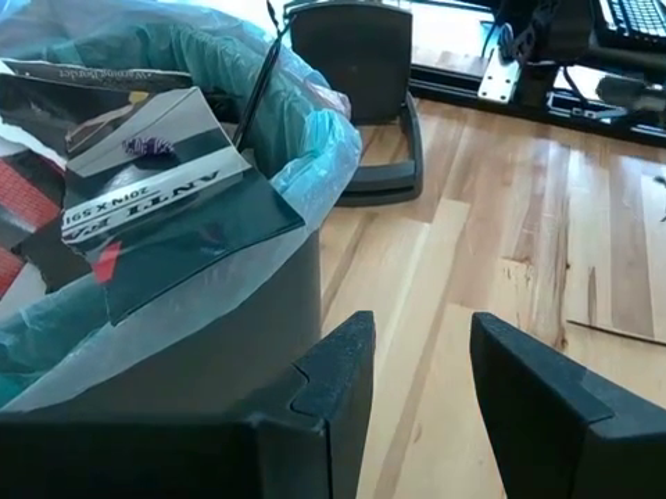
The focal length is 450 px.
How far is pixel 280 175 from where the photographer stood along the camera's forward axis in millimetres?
193

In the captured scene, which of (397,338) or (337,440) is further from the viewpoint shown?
(397,338)

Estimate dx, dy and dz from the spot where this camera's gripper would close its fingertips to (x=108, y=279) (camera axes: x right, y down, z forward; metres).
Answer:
(-0.096, -0.010, 0.049)

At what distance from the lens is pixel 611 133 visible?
0.651m

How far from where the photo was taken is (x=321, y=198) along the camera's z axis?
0.191 meters

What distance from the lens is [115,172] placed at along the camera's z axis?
0.243 meters

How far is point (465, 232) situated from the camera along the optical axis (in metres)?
0.550

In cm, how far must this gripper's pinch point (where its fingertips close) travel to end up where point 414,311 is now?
38.3

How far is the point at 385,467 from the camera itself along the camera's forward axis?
0.383 metres

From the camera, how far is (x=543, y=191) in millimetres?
588

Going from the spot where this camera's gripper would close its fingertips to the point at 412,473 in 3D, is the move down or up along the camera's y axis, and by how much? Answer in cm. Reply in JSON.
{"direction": "down", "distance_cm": 17.3}

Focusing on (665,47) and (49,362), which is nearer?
(49,362)

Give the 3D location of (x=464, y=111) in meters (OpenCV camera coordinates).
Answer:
(0.214, -0.225, 0.714)

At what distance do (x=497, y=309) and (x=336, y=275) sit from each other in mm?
185

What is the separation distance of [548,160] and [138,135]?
567 millimetres

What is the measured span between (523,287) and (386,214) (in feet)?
0.632

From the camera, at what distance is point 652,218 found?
1.799ft

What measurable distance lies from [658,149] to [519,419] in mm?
757

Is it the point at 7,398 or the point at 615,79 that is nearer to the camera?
the point at 7,398

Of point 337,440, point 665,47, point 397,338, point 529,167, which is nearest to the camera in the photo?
point 337,440

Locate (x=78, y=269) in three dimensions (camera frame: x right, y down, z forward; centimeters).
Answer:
(-13.0, 1.0, 24.4)

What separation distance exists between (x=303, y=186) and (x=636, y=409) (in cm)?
14.9

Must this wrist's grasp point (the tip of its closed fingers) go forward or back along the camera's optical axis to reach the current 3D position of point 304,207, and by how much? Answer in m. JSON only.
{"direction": "forward", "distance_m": 0.077}

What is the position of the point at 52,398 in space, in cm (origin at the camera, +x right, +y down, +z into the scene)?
(-9.3, 5.0, 15.8)

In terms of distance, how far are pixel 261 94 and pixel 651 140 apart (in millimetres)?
649

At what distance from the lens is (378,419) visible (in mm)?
411

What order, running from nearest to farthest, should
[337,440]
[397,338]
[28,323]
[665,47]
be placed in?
[337,440] → [28,323] → [397,338] → [665,47]
